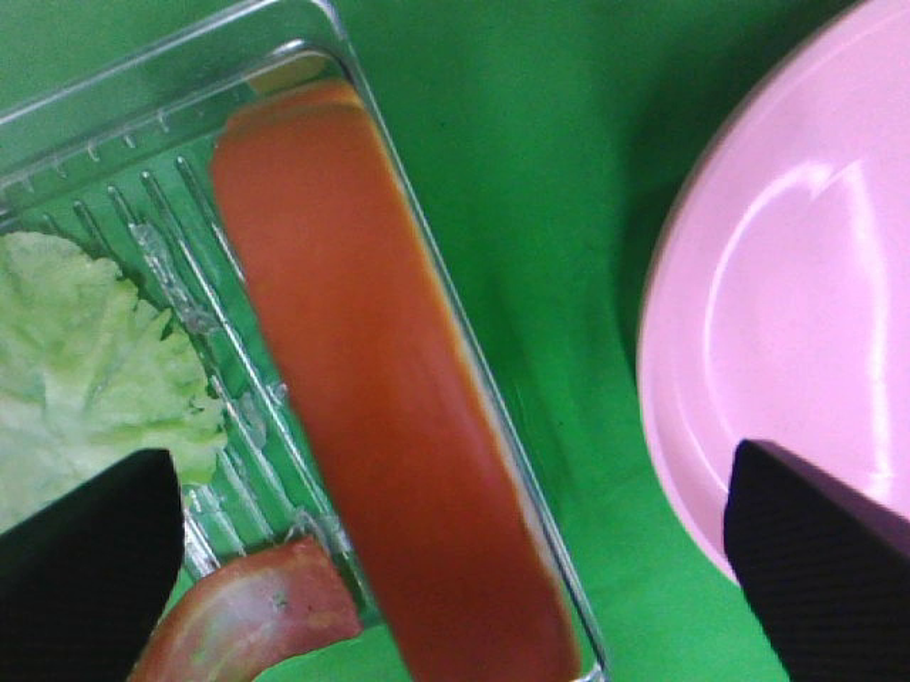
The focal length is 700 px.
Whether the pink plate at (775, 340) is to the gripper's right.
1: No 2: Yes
2
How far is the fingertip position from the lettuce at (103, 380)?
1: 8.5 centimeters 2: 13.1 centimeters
2
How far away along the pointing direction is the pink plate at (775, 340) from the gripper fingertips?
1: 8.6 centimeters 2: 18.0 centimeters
1
